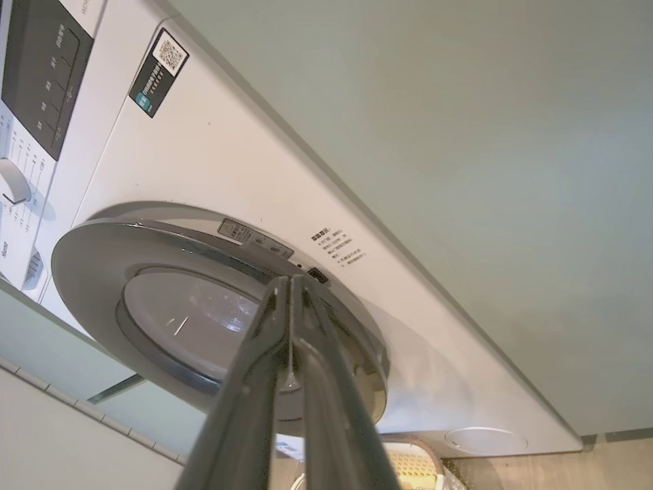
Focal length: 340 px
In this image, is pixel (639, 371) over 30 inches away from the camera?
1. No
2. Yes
1.
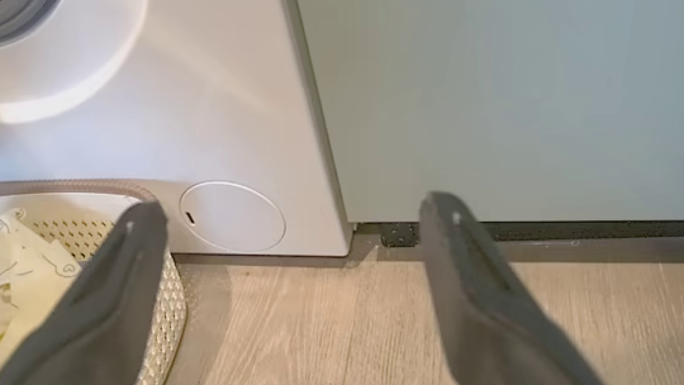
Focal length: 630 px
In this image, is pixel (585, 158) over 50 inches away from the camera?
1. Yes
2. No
2.
